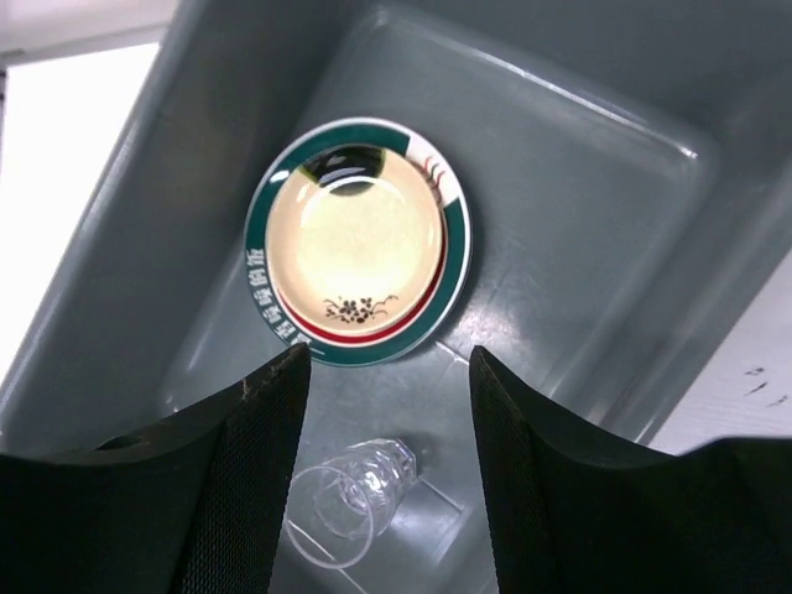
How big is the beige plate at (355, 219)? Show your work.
Real span ≈ 15.3 cm
Edge pixels: (354, 145), (354, 335)
Span in pixels = 335 - 145 = 190 px
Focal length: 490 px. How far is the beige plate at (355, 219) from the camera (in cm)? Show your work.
Depth = focal length · real span / span in pixels = 490 · 15.3 / 190 = 39.5 cm
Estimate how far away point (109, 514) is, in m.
0.053
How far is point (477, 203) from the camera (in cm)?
38.3
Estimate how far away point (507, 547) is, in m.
0.090
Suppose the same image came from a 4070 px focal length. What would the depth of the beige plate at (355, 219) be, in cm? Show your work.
Depth = focal length · real span / span in pixels = 4070 · 15.3 / 190 = 327.7 cm
